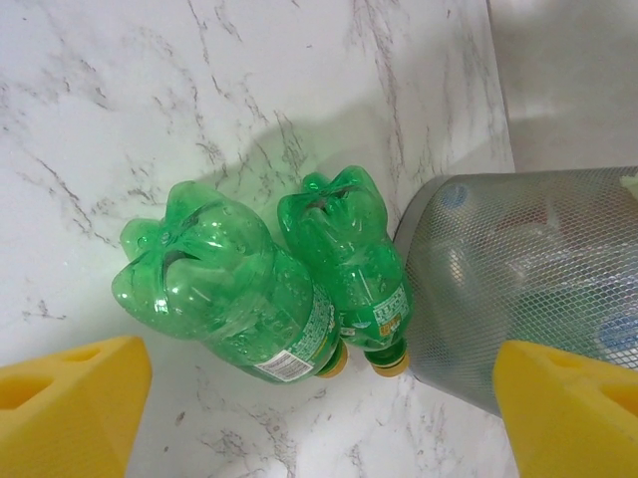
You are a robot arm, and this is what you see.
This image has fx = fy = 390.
The left-right offset of the white label located at (286,367) with respect to the end effector is 1.7 cm to the left.
For the arm to point straight at the white label located at (286,367), its up/down shift in the gripper's own frame is 7.4 cm down.
Measured at the fingertips, my distance to the green bottle located at (209,279) is 5.9 cm.
Projected onto the approach axis, the distance from the fingertips to the white label located at (286,367) comes to 6.3 cm.
